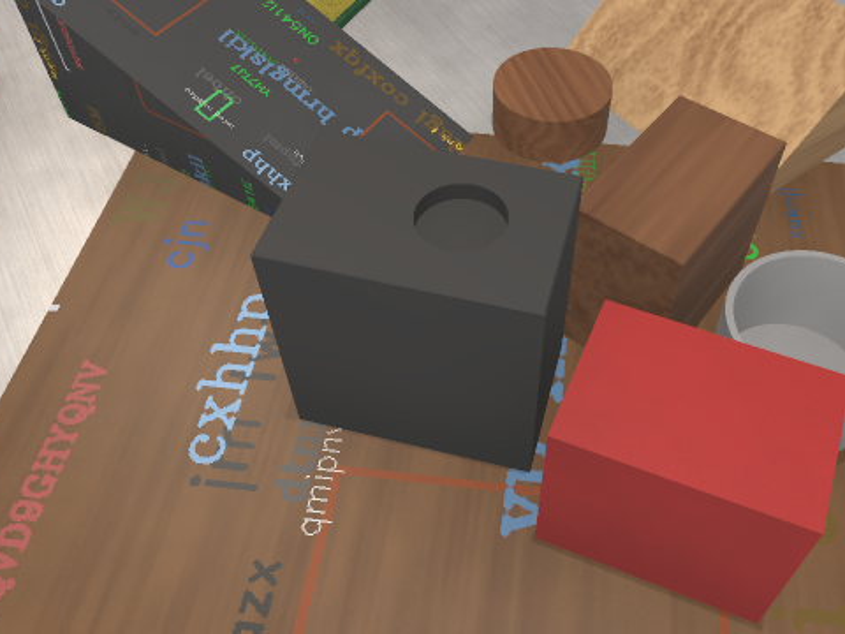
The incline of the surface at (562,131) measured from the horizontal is 89 degrees.
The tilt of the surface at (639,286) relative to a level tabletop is 90 degrees.
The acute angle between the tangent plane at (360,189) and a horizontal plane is 0 degrees.
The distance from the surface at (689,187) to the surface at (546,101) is 103 mm.
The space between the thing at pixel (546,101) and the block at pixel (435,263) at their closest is 86 mm.
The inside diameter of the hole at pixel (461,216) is 24 mm.
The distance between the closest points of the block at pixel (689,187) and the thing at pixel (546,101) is 43 mm.
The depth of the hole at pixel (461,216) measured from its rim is 6 mm.
